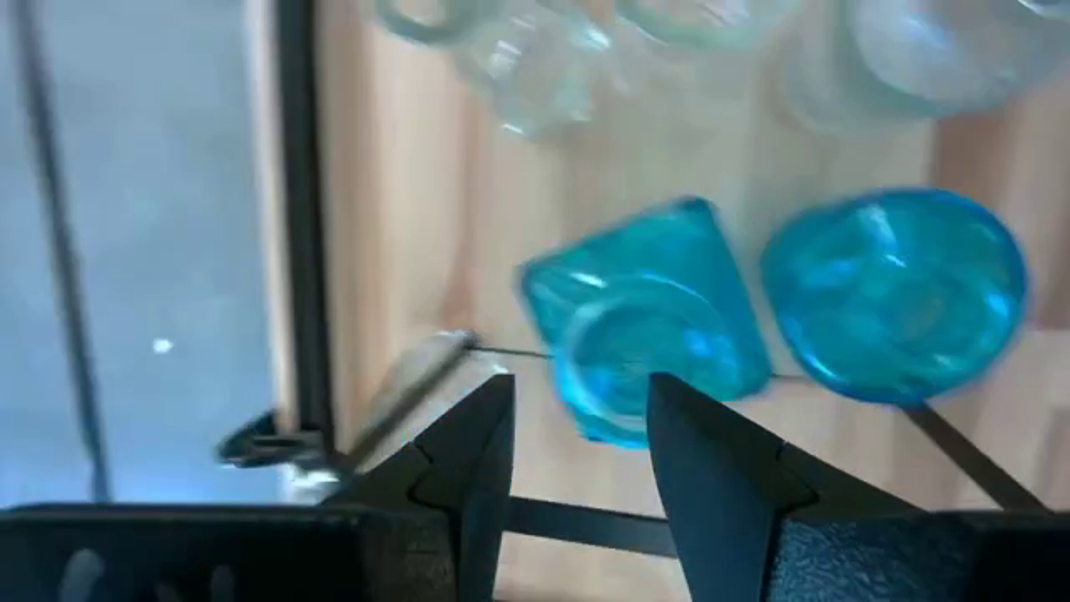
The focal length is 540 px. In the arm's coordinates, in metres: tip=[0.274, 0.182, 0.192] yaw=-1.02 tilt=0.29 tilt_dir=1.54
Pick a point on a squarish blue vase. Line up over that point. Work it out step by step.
Squarish blue vase: at (644, 318)
Spot straight below the gripper: (616, 338)
Gap right in the image ≈ 0.008 m
Gap up in the image ≈ 0.007 m
Image right, in the arm's axes = (cos(yaw), sin(yaw)) = (cos(-1.02), sin(-1.02)) = (0.523, -0.852)
Image up, in the arm's axes = (-sin(yaw), cos(yaw)) = (0.852, 0.523)
Move = gap right · image right + gap up · image up = 0.008 · (0.523, -0.852) + 0.007 · (0.852, 0.523) = (0.010, -0.003) m
Goal = tip + move = (0.274, 0.182) + (0.010, -0.003) = (0.284, 0.179) m
Distance to move = √(0.010² + (-0.003)²) = 0.010 m
Already lined up (within 0.02 m)? 0.010 < 0.02, so yes
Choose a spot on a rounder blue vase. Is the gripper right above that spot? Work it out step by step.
Rounder blue vase: at (893, 293)
Spot straight below the gripper: (616, 338)
Gap right in the image ≈ 0.077 m
Gap up in the image ≈ 0.013 m
Image right, in the arm's axes = (cos(yaw), sin(yaw)) = (cos(-1.02), sin(-1.02)) = (0.523, -0.852)
Image up, in the arm's axes = (-sin(yaw), cos(yaw)) = (0.852, 0.523)
Move = gap right · image right + gap up · image up = 0.077 · (0.523, -0.852) + 0.013 · (0.852, 0.523) = (0.051, -0.059) m
Goal = tip + move = (0.274, 0.182) + (0.051, -0.059) = (0.325, 0.123) m
Distance to move = √(0.051² + (-0.059)²) = 0.078 m
Lined up (within 0.02 m)? 0.078 ≥ 0.02, so no
